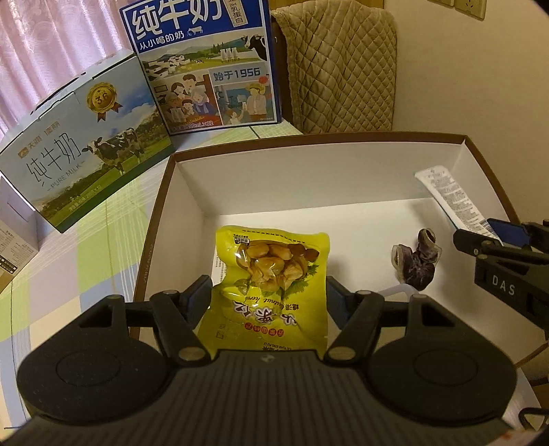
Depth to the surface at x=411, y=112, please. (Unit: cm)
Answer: About 66.3cm.
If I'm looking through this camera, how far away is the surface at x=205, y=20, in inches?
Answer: About 11.0in.
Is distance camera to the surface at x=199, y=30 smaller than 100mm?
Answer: No.
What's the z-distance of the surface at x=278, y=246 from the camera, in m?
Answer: About 0.161m.
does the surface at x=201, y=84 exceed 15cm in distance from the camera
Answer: Yes.
